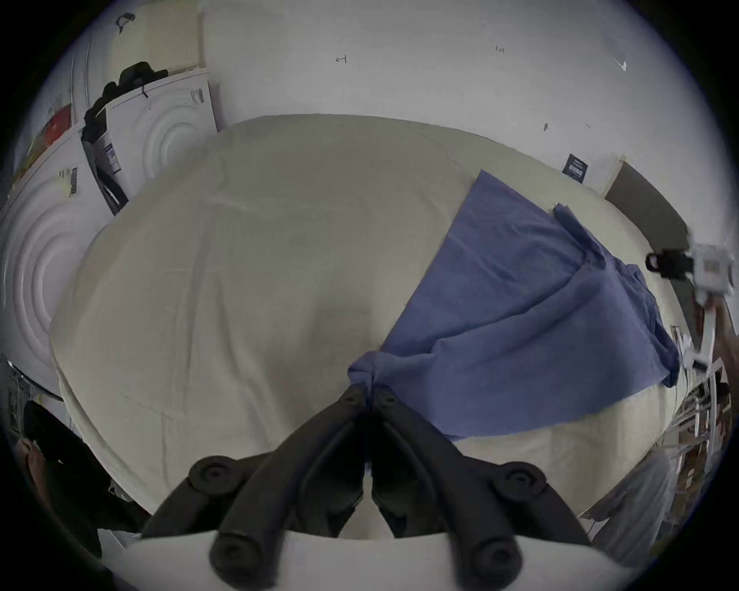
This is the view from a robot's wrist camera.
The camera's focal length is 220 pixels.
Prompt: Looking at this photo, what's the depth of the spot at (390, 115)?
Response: 740 millimeters

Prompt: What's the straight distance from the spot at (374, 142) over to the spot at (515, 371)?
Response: 504 millimeters

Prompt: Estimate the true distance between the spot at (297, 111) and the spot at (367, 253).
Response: 1018 millimeters

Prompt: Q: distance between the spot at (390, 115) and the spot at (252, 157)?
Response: 717 millimeters

